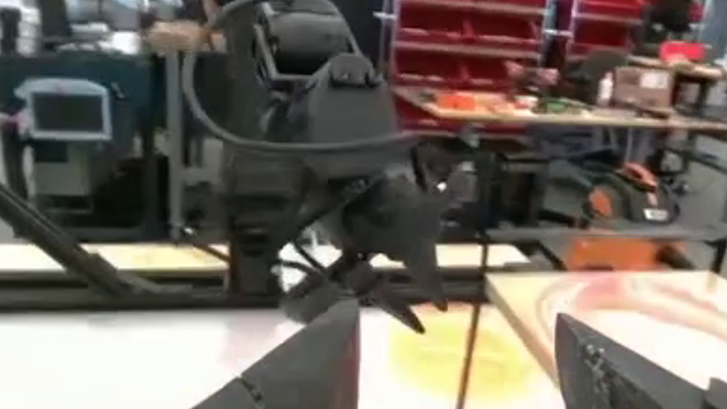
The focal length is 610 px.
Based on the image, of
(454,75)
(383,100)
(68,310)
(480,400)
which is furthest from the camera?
(454,75)

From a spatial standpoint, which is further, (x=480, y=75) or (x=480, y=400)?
(x=480, y=75)

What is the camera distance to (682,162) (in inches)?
144.80

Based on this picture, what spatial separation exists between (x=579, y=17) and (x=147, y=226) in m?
3.448

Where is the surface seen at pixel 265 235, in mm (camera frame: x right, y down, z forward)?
(-103, 33, 645)

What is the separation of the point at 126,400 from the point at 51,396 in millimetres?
60

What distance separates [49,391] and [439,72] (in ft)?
13.562

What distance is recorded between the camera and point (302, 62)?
1.436 feet

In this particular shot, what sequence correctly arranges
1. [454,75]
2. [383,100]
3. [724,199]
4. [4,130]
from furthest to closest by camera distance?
[454,75]
[724,199]
[4,130]
[383,100]

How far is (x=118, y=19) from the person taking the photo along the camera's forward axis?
254.5 centimetres

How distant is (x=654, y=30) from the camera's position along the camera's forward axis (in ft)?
12.608

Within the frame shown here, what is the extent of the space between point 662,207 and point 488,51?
238.2 centimetres

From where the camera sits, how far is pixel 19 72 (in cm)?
238.2

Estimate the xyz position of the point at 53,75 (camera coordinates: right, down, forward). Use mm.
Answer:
(-1201, -497, 2410)

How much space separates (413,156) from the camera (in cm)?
43.1

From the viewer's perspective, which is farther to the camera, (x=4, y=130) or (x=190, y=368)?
(x=4, y=130)

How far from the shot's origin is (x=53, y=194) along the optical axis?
8.467 feet

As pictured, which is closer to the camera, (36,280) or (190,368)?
(190,368)

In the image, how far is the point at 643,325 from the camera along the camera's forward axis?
37.2 centimetres

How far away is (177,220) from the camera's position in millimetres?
2759

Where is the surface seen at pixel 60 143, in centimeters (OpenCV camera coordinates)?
(-121.3, -24.3, 248.8)

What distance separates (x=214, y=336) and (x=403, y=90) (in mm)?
2965

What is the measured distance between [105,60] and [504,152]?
1.840 metres
